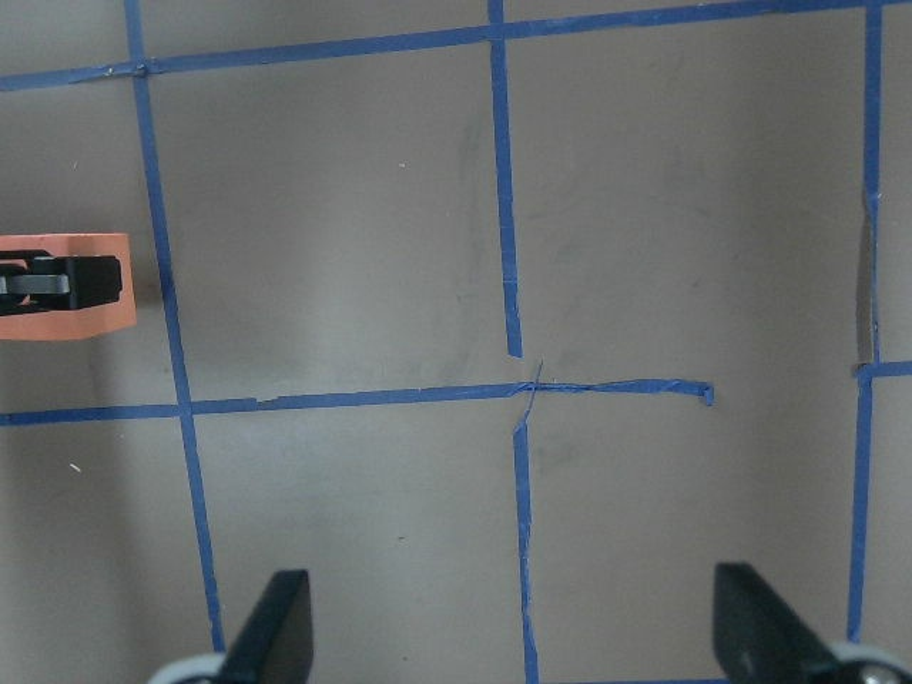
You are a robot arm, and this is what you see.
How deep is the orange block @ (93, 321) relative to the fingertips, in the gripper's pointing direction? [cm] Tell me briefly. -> 24.9cm more.
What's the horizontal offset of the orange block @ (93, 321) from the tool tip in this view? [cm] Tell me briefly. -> Approximately 23.9cm to the left.
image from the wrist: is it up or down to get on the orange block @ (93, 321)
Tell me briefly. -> It has to go up to point at the orange block @ (93, 321).
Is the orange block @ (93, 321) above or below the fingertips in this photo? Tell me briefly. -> The orange block @ (93, 321) appears above the fingertips in the photo.
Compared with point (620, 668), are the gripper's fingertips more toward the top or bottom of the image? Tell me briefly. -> The gripper's fingertips are nearer the top of the image than point (620, 668).
